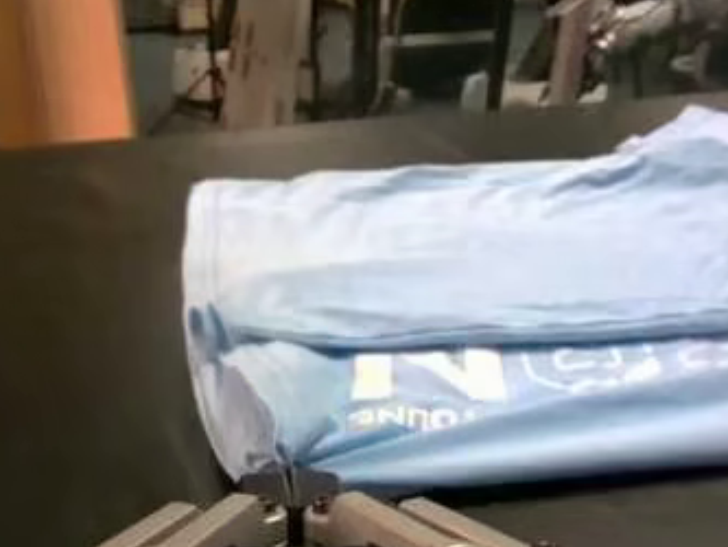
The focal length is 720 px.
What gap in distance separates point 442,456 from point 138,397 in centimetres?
12.1

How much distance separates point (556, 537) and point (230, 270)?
19.5 centimetres

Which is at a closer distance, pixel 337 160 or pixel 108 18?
pixel 337 160

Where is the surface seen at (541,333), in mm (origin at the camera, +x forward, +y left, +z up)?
(311, -72, -25)

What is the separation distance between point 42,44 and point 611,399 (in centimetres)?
173.4

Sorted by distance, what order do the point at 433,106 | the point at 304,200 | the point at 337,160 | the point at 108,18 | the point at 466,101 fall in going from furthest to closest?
the point at 433,106
the point at 466,101
the point at 108,18
the point at 337,160
the point at 304,200

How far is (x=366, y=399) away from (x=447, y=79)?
388.0cm

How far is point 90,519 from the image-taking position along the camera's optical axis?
0.729ft

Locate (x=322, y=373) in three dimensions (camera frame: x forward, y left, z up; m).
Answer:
(0.280, 0.017, -0.039)

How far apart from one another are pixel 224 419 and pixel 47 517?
0.068 m

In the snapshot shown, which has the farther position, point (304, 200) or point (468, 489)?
point (304, 200)

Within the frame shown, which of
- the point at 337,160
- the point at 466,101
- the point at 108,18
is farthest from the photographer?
the point at 466,101

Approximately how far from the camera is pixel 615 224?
1.378 feet

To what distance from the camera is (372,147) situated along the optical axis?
55.4 centimetres

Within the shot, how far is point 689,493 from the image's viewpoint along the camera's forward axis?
25.1 cm

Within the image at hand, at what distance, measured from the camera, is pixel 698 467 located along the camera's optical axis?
0.262m

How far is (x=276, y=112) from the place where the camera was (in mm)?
2569

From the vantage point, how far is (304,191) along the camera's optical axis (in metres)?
0.444

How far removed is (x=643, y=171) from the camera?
0.482 m

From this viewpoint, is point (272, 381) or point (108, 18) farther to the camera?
point (108, 18)

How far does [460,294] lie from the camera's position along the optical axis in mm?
347

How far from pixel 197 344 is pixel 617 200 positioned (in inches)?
10.82

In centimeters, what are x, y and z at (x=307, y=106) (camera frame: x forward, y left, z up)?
(236.9, 19.3, 54.3)
